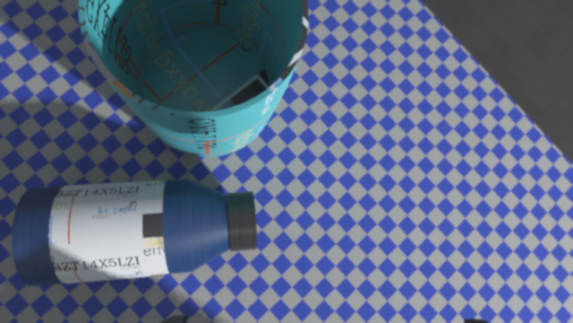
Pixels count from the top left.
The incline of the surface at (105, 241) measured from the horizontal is 13 degrees.
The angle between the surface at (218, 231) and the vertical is 60 degrees.
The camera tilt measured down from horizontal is 77 degrees.
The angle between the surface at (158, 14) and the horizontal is 88 degrees.
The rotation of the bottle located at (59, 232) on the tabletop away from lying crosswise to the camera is 4 degrees.
